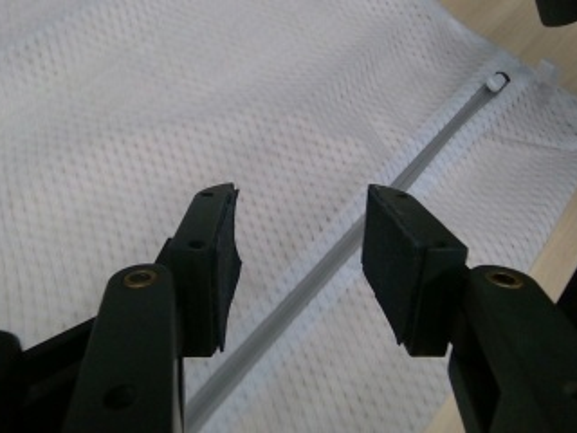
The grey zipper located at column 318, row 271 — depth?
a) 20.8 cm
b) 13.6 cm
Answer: a)
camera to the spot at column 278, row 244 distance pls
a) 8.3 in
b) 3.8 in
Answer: a)
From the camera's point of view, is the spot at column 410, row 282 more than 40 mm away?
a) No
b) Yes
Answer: b)
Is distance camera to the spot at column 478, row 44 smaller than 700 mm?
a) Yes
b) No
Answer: a)
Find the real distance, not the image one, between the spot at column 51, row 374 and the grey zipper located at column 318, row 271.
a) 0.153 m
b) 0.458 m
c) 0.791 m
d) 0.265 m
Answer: a)
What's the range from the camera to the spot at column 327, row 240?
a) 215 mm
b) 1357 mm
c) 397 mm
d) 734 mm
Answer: a)
